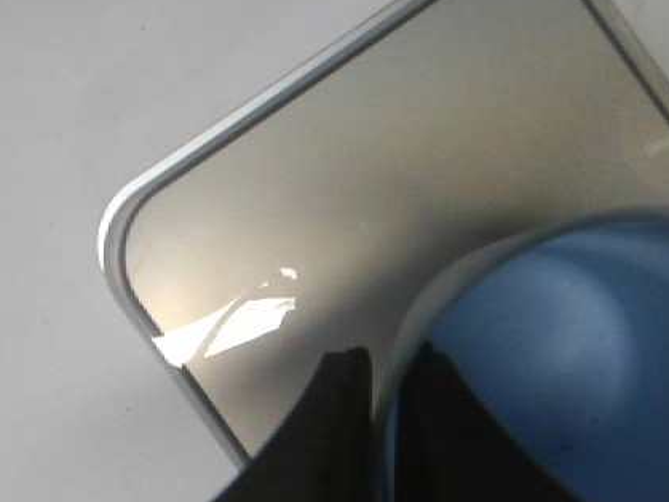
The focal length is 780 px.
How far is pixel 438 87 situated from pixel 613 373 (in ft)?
0.265

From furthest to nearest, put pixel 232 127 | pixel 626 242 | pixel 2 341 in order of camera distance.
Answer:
pixel 2 341 → pixel 232 127 → pixel 626 242

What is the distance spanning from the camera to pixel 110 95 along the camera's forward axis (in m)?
0.226

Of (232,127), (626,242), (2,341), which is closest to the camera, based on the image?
(626,242)

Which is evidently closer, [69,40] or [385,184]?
[385,184]

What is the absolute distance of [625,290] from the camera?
0.180 metres

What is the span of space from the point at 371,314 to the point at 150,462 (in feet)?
0.273

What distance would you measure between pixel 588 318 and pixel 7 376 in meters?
0.158

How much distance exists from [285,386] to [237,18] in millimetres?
107

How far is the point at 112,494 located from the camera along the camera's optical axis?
0.741 ft

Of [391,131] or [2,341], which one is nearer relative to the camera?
[391,131]

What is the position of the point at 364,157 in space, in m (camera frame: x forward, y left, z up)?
(0.188, -0.007, 0.023)

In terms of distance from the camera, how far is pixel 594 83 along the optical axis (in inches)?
7.35

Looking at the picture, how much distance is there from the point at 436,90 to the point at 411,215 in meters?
0.031

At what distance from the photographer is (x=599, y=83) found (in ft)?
0.613

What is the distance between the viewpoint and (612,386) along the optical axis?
0.186m

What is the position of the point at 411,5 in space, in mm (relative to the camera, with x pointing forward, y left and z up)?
(192, -19, 61)

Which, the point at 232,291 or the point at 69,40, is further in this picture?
the point at 69,40

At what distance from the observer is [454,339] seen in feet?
0.623

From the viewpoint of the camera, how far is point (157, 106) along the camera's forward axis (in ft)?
0.741

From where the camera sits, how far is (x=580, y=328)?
188mm

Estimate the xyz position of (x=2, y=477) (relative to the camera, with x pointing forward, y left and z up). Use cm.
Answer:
(22.6, 9.1, -6.2)
